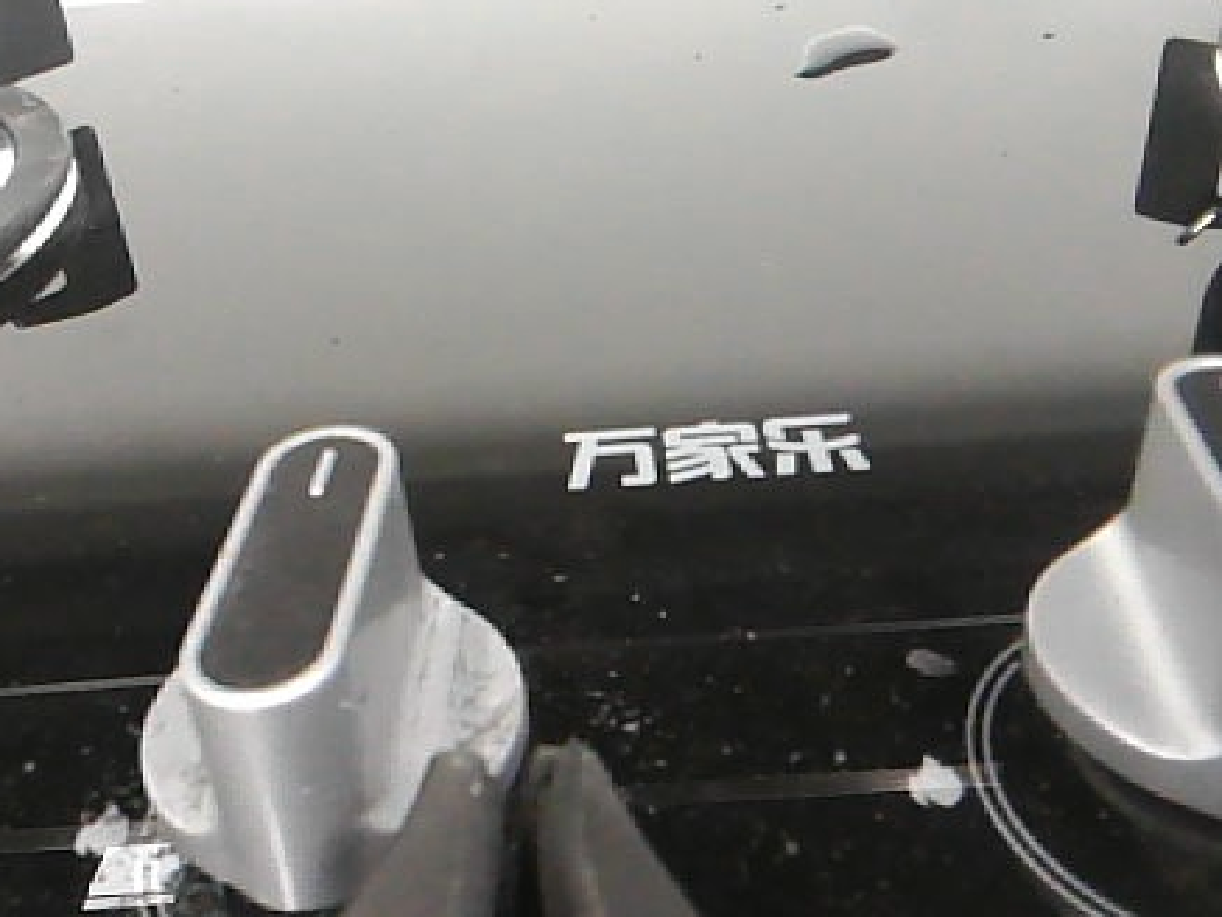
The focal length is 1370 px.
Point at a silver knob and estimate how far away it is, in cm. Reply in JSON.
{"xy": [320, 655], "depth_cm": 13.5}
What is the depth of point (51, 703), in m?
0.190
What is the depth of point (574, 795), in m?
0.092
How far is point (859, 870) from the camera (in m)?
0.156
